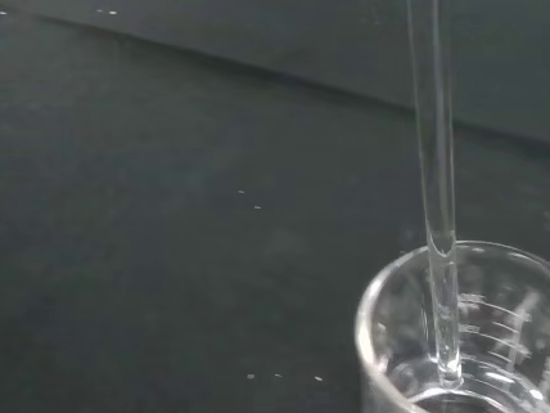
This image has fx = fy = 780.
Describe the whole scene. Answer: A clear beaker with white markings stands at the lower right, partly cut off by the edge of the photo. A thin, clear rod or tube reaches down into it from above. The rest of the view is mostly a plain dark surface with a few small pale specks.
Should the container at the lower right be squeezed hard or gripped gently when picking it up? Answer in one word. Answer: Gently
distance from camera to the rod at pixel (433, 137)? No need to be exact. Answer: The rod at pixel (433, 137) has a depth from the camera of 42 cm.
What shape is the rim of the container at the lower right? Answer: Round, like a circle
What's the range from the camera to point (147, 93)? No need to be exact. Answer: The range from the camera to point (147, 93) is 48 cm.
